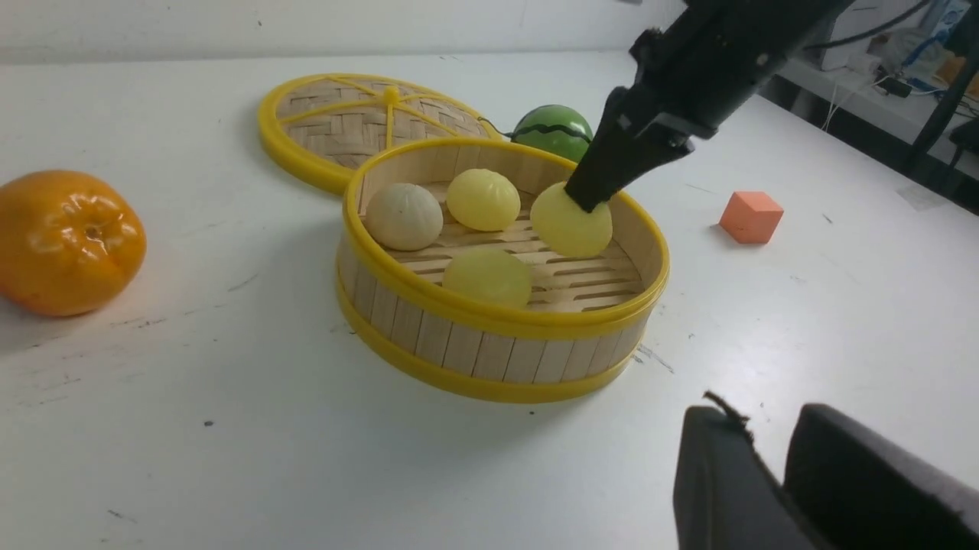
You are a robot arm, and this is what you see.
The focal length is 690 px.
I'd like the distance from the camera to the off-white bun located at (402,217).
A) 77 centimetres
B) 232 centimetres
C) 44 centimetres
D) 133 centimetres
C
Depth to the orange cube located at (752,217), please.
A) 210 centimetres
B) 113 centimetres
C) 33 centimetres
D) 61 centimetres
D
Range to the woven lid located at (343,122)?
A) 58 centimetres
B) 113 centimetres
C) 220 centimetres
A
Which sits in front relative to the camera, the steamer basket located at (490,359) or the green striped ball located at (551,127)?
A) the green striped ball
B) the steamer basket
B
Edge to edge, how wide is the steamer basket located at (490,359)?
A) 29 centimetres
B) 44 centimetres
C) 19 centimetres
C
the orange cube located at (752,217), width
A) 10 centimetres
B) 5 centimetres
B
